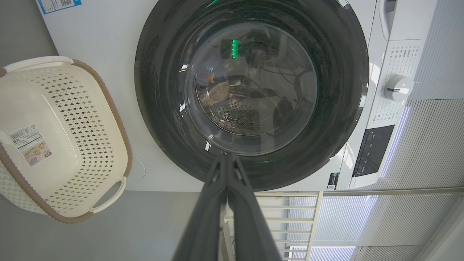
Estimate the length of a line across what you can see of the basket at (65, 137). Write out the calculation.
Real size ≈ 27.8 cm
Edges: (65, 57), (65, 222)
Apparent size = 222 − 57 = 165 px
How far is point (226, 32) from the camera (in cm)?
32.8
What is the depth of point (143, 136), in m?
0.45
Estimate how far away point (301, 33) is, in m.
0.30
